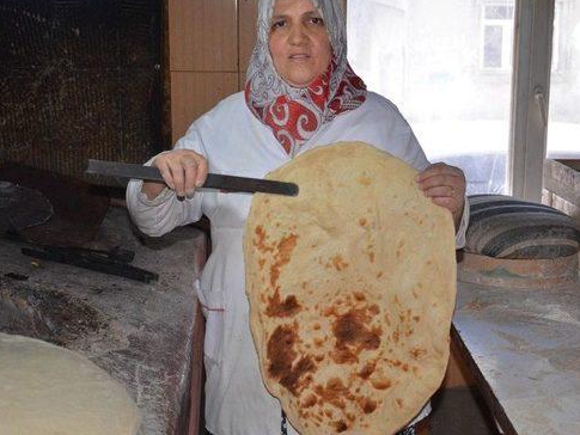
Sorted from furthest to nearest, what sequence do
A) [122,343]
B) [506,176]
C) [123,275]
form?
[506,176]
[123,275]
[122,343]

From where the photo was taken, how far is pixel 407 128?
1.72 meters

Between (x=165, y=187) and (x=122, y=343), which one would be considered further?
(x=122, y=343)

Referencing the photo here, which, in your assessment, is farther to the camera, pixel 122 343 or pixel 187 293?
pixel 187 293

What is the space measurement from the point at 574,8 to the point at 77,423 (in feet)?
10.2

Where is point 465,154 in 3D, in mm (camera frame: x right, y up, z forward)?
(846, 302, 3680)

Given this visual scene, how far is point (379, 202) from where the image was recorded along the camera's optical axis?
1.68 m

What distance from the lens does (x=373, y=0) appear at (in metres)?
3.49

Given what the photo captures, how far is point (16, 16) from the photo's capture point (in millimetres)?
2778

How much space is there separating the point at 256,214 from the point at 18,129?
1.60 metres

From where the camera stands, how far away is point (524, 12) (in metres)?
3.49

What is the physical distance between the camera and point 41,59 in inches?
114

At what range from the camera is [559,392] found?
5.52ft

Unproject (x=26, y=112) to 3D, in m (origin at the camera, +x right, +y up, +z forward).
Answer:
(-0.97, 0.39, 2.89)

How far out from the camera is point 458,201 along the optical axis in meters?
1.58

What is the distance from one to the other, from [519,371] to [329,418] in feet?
1.70

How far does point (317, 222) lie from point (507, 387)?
0.57m

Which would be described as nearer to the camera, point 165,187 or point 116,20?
point 165,187

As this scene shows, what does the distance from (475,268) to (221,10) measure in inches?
63.5

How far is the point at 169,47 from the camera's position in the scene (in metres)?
3.35

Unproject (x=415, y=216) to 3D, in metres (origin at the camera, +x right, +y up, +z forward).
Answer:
(0.27, 0.00, 1.68)

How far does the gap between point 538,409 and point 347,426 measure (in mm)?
407

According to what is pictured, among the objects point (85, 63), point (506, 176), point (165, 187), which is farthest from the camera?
point (506, 176)
